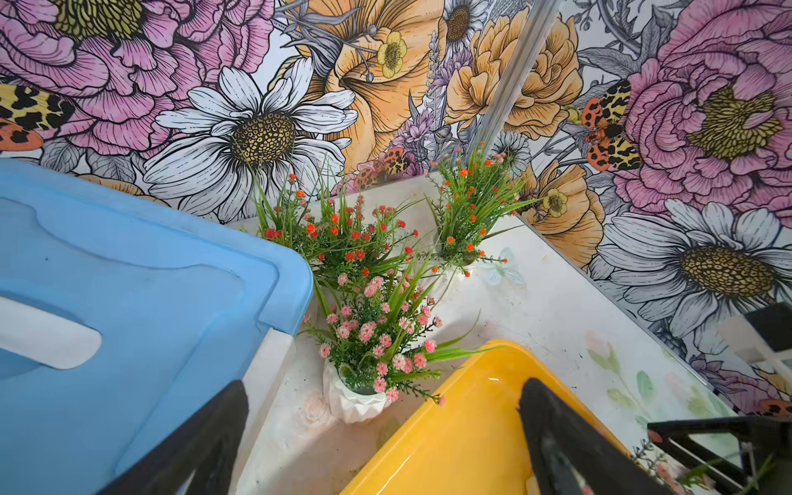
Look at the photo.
* **the potted gypsophila at 477,189 forward distance from tips along the gripper's pointing direction:** 397 mm
* **L/R of the potted gypsophila at 477,189 w.r.t. gripper:** Right
